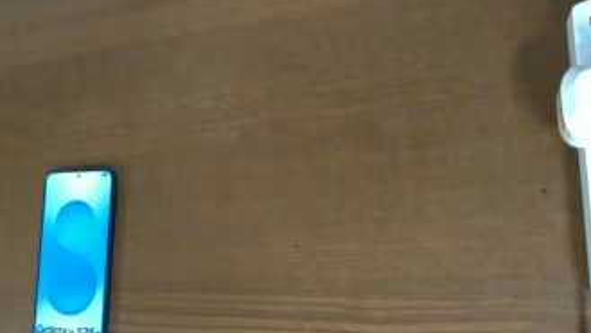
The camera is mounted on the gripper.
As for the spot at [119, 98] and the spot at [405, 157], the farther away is the spot at [119, 98].
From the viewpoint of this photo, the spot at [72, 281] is 501 mm away.
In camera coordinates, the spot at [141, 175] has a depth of 517 mm.
